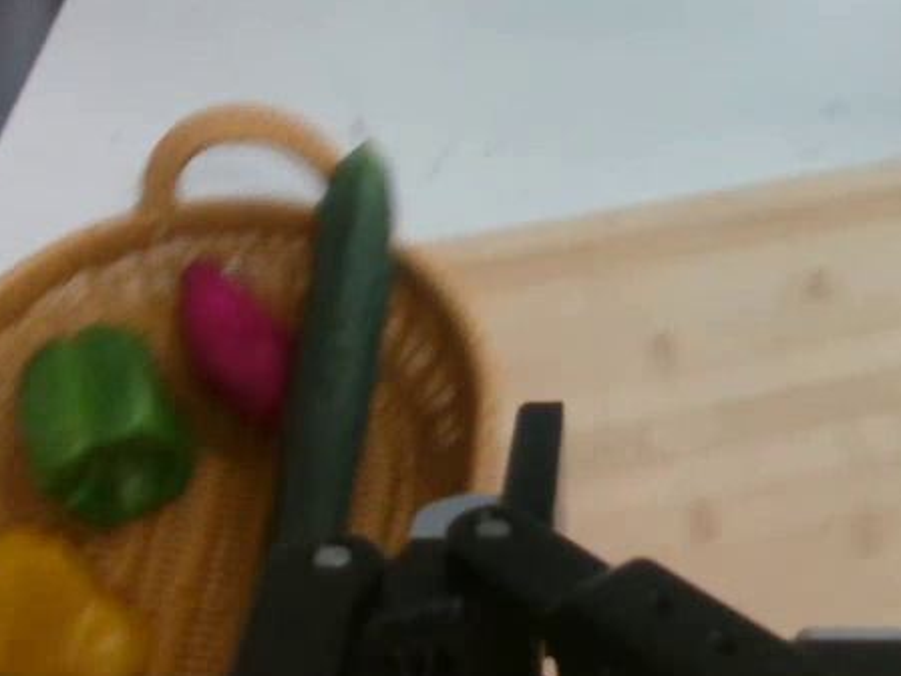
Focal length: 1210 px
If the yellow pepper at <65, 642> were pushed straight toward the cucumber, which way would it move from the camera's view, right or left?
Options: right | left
right

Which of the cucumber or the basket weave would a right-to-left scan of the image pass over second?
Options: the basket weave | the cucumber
the basket weave

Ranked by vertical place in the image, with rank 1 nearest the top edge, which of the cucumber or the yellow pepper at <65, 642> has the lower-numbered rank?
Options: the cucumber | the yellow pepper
the cucumber

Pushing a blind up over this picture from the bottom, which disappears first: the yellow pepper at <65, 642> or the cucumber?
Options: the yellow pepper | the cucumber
the yellow pepper

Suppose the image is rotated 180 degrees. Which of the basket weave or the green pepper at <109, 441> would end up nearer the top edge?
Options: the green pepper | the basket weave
the basket weave

